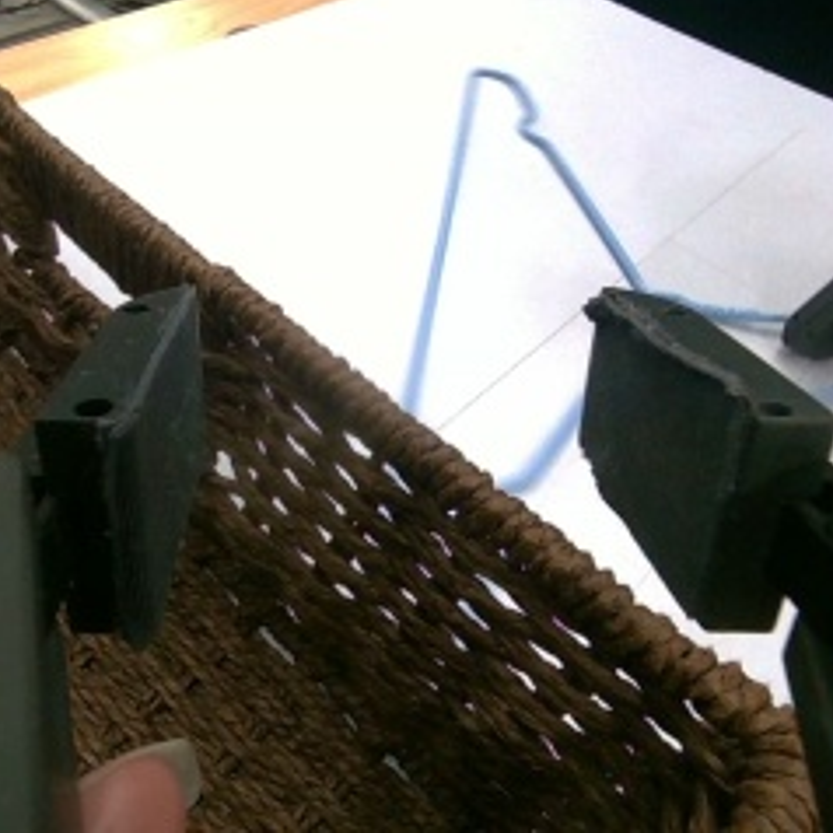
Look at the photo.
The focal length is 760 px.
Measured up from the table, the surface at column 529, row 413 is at 0.0 in.
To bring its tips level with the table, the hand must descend 6.0 in.
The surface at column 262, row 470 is 2.8 in above the table.
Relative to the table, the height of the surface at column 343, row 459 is 3.7 in.
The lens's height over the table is 9.1 in.
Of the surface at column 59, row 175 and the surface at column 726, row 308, the surface at column 726, row 308 is lower.
